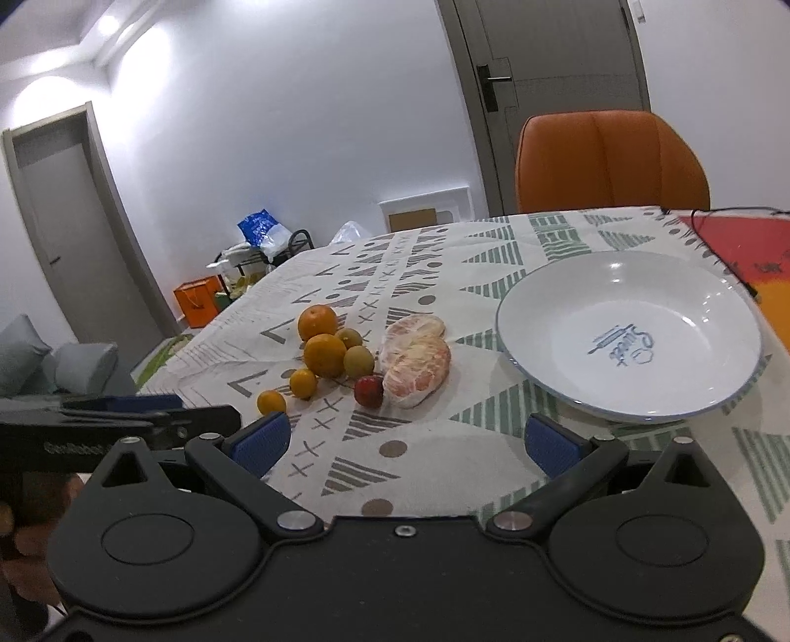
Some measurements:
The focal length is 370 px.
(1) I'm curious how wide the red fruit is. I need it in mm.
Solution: 22
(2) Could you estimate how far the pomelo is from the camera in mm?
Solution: 267
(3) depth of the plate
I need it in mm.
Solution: 257
